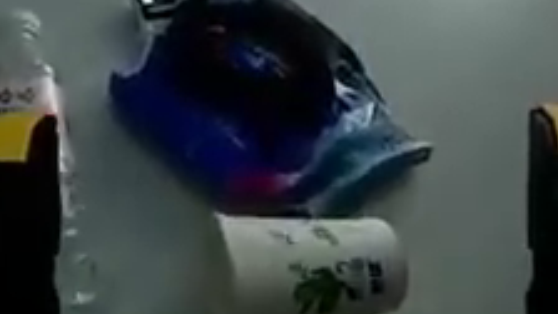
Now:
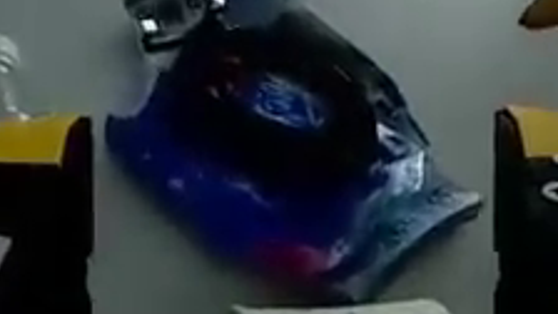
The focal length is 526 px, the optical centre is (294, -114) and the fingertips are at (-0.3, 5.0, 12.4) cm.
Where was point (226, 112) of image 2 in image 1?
[210, 69]
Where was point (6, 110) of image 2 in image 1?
[32, 65]
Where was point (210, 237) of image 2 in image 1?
[194, 166]
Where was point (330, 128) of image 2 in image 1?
[295, 82]
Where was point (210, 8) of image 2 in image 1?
out of view
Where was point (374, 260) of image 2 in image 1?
[329, 185]
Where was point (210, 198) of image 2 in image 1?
[195, 134]
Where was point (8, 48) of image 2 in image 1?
[33, 20]
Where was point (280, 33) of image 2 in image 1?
[256, 9]
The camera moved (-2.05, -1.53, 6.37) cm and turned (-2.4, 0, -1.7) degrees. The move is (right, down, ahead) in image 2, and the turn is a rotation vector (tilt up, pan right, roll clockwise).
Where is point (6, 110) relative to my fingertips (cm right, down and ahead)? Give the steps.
Match in image 1: (32, 65)
Lens distortion: too large to triangulate
Depth by eye ≈ 18.7 cm
Right of the camera ≈ -12.5 cm
Down from the camera ≈ 9.7 cm
Offset = (right, down, depth) − fingertips = (-12.5, 9.7, 18.7) − (-0.3, 5.0, 12.4) = (-12.2, 4.7, 6.3) cm
Between the fingers? no
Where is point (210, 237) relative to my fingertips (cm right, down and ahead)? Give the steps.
Match in image 1: (194, 166)
Lens distortion: too large to triangulate
Depth by eye ≈ 18.9 cm
Right of the camera ≈ -3.7 cm
Down from the camera ≈ 15.2 cm
Offset = (right, down, depth) − fingertips = (-3.7, 15.2, 18.9) − (-0.3, 5.0, 12.4) = (-3.4, 10.2, 6.5) cm
Between the fingers? no
